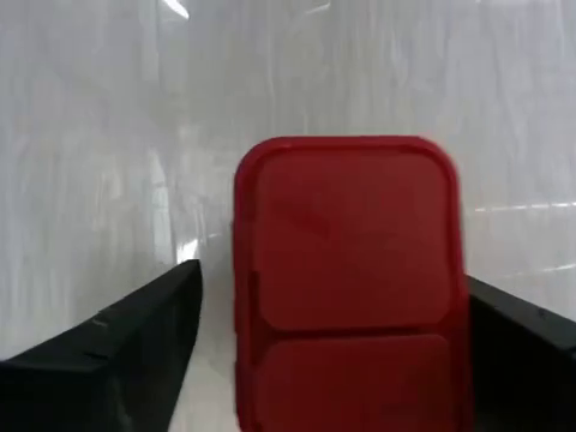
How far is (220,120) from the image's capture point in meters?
0.162

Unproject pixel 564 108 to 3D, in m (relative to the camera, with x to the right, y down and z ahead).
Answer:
(0.124, -0.048, 0.175)

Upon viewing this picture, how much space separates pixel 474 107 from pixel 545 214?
5.6cm

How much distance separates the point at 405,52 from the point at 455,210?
0.394 ft

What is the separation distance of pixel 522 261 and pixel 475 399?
10.8cm

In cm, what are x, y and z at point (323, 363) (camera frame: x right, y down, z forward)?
(0.6, 2.6, 6.9)

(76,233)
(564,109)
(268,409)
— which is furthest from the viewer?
(564,109)

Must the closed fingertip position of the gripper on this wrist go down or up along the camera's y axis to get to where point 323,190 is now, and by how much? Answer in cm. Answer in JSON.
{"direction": "up", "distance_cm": 2.3}

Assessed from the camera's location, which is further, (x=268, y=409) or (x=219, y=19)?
(x=219, y=19)

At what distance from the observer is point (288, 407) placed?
2.68 inches

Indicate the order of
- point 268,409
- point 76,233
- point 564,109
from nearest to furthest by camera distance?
point 268,409 < point 76,233 < point 564,109

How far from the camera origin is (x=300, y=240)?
7.1 centimetres

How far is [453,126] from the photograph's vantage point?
0.558 ft

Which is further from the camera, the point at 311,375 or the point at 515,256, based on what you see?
the point at 515,256

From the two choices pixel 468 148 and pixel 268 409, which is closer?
pixel 268 409

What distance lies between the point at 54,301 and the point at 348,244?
13.3 centimetres

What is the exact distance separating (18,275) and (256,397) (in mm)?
130

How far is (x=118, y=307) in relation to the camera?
0.075m

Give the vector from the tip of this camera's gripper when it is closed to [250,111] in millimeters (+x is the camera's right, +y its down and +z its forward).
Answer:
(-25, -62, 54)

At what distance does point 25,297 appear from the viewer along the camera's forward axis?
150mm

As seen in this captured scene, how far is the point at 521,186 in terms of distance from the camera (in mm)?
171

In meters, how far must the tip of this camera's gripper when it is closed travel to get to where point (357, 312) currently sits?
0.039

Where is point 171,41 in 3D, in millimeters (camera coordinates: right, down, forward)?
(-49, -73, 162)

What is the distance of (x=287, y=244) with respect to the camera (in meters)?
0.070

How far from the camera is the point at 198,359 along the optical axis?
154mm

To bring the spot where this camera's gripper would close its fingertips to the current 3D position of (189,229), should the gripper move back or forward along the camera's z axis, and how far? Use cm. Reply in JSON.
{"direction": "forward", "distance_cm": 4.9}

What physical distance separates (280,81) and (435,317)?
124 mm
